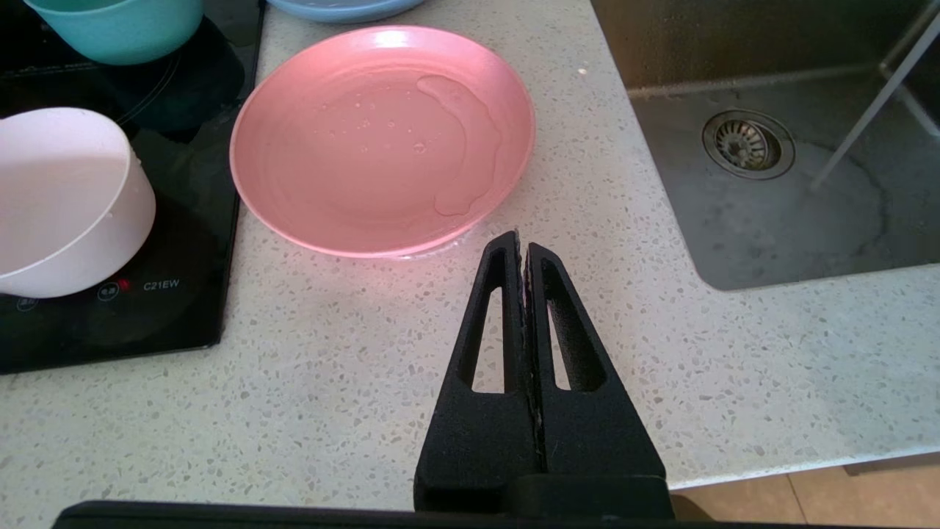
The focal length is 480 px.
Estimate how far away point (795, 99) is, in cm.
63.9
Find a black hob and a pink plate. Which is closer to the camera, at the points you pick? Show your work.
Black hob: at (148, 313), depth ≈ 28.8 cm
Pink plate: at (383, 137), depth ≈ 35.8 cm
Comparison: 28.8 < 35.8
Closer: black hob
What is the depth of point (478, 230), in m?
0.313
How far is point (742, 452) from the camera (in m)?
0.244
